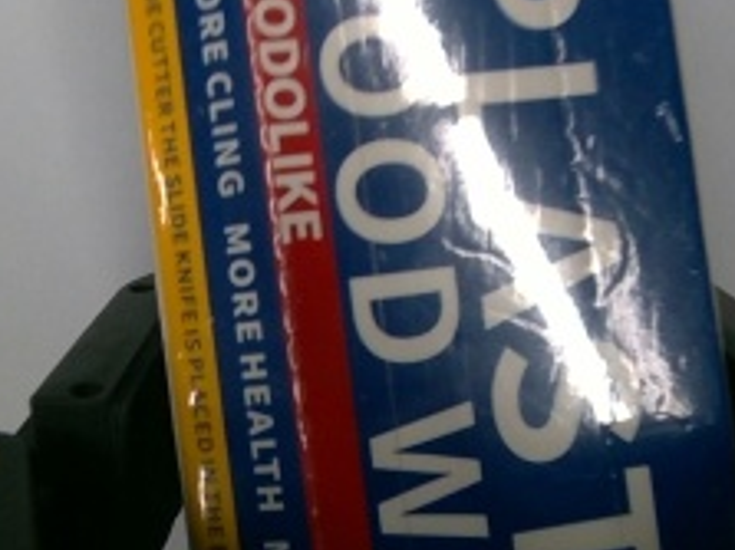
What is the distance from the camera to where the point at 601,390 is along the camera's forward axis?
0.067m

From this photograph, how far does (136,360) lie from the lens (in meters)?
0.076

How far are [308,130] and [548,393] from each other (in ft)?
0.108

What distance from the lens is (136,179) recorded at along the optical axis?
0.403ft

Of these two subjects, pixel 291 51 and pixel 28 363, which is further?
pixel 28 363

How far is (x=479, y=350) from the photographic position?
2.62 inches

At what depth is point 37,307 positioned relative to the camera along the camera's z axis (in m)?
0.122

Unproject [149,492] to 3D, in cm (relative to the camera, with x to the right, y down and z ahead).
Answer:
(-2.3, 2.3, 7.5)

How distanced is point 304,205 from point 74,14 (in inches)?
3.18

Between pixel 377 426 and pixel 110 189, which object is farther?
pixel 110 189

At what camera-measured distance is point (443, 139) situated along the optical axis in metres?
0.066

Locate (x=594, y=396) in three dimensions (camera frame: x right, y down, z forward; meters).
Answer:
(0.021, 0.011, 0.067)

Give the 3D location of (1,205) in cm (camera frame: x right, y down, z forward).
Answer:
(-6.3, -1.2, 12.1)

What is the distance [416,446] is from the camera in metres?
0.066

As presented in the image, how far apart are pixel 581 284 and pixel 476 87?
2.1 cm

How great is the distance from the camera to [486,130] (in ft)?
0.217

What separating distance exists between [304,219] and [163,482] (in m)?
0.035

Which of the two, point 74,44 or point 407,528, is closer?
point 407,528

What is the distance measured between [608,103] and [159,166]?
4.2 centimetres

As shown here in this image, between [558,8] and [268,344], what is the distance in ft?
0.134

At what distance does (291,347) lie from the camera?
6.6 cm
